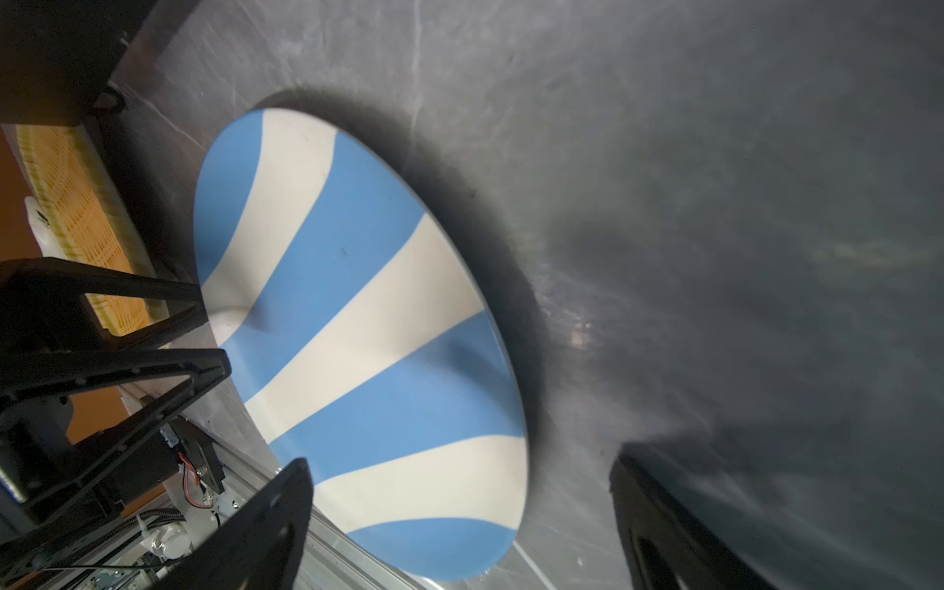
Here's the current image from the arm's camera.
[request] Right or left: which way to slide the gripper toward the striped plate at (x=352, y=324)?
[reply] To line up with the striped plate at (x=352, y=324), the gripper must shift left.
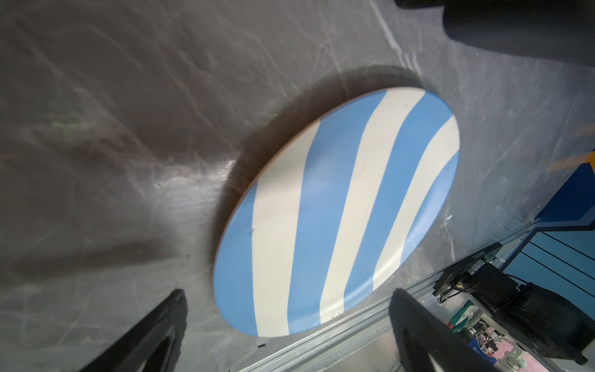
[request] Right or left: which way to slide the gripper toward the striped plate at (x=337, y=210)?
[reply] To line up with the striped plate at (x=337, y=210), the gripper must shift right.
